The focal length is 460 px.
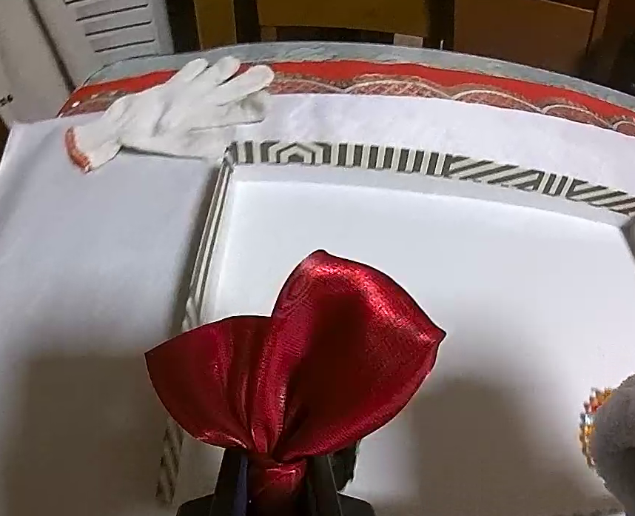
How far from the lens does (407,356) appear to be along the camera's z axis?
0.334 ft

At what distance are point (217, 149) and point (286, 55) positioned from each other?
19.2cm

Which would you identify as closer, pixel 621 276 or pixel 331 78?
pixel 621 276

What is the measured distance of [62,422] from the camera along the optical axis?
205mm

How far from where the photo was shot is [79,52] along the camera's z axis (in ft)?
2.40

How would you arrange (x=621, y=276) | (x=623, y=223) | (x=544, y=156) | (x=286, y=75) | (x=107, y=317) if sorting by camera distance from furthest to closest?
(x=286, y=75), (x=544, y=156), (x=623, y=223), (x=621, y=276), (x=107, y=317)

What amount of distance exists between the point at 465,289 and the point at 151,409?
0.20 meters

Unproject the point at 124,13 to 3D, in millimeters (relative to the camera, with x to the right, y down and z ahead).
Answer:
(-394, -554, 827)

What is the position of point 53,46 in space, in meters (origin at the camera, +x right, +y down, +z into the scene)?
(-0.463, -0.418, 0.674)

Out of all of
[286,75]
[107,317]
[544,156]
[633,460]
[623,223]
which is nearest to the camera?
[633,460]

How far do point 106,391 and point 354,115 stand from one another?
11.78 inches

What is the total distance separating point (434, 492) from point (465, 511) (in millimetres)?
19

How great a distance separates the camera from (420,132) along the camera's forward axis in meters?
0.38

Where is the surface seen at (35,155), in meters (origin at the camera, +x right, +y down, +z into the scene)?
(-0.249, -0.105, 0.351)

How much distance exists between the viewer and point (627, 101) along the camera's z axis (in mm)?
509

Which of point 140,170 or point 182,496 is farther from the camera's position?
point 140,170

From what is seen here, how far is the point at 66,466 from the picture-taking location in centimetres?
19.0

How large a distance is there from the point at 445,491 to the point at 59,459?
200mm

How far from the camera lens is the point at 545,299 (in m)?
0.27

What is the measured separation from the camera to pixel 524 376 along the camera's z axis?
0.773ft

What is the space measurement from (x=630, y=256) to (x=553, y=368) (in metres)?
0.15

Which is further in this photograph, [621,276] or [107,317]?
[621,276]

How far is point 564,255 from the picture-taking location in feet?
0.97
